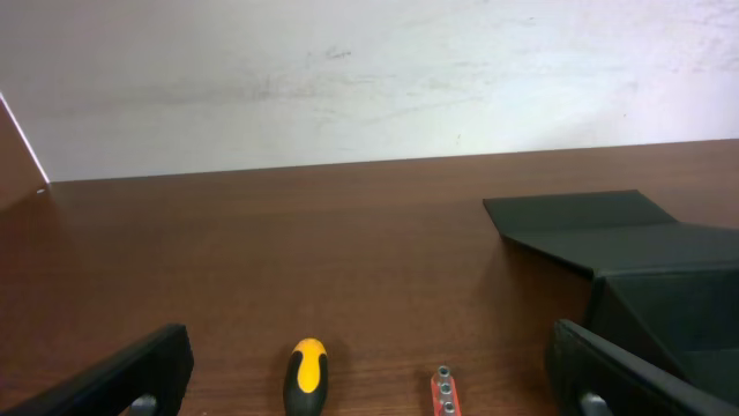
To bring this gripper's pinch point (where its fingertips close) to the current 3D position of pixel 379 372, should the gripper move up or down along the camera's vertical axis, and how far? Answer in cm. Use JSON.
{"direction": "down", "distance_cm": 8.8}

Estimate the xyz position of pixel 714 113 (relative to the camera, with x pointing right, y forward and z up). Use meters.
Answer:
(0.559, 0.603, 0.155)

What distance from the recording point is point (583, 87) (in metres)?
0.575

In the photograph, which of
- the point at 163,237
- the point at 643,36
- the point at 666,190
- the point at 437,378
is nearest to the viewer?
the point at 437,378

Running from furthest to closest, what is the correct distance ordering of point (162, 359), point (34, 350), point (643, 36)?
point (643, 36), point (34, 350), point (162, 359)

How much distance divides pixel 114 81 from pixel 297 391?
21.19 inches

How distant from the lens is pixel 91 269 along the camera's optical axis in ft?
1.331

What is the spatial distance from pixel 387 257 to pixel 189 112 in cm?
39.1

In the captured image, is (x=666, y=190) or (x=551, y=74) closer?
(x=666, y=190)

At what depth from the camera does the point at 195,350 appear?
0.305m

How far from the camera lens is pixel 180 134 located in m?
0.583

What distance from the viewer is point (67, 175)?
60.9 cm

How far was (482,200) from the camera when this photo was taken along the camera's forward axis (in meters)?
0.494

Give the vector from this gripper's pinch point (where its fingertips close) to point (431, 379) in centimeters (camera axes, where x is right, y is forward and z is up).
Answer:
(4.6, 17.8, -9.1)

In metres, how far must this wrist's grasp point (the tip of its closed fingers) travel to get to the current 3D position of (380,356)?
0.213

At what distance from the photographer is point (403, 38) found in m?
0.532

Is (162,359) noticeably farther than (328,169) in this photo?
No

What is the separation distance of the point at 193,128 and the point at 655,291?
0.599m

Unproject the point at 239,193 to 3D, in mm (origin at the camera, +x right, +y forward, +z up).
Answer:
(-190, 545, 23)

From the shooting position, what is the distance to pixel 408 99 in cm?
57.5

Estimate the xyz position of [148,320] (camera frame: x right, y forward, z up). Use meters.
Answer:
(-0.201, 0.337, -0.101)

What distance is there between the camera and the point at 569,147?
62.4 cm

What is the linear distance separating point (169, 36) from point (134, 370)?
0.569 meters

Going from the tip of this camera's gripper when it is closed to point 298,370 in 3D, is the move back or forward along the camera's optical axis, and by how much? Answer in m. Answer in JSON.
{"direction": "forward", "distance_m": 0.155}

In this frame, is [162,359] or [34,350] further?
[34,350]

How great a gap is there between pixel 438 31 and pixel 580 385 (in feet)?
1.756

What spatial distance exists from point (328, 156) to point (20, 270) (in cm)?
40.8
